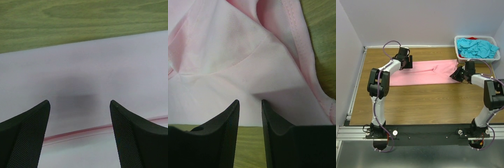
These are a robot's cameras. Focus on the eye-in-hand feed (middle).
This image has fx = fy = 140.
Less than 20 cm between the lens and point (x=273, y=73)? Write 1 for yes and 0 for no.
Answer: 1
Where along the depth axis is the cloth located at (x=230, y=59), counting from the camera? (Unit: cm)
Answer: 16.7 cm
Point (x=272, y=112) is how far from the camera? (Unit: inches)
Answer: 4.2 in
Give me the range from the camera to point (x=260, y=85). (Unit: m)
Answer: 0.157 m
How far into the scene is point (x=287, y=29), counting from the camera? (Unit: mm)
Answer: 130 mm
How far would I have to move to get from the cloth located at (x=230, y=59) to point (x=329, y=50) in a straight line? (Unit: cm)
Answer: 10.6 cm
